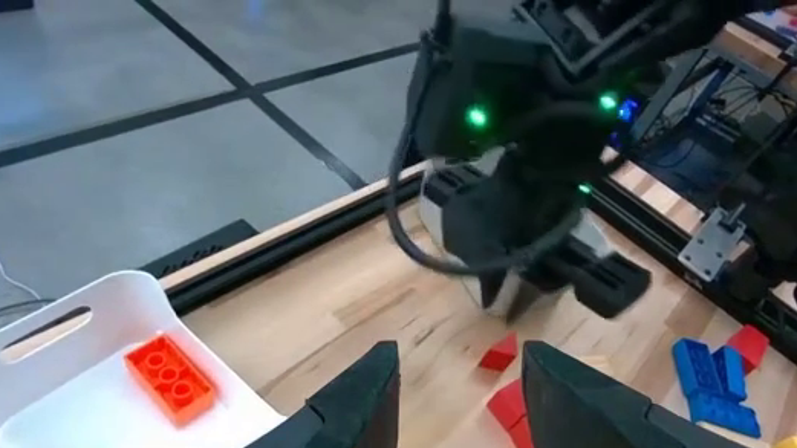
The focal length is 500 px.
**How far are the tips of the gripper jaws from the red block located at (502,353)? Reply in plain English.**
About 386 mm.

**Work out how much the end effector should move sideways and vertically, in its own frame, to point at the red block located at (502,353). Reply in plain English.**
Shift 76 mm right and 178 mm down.

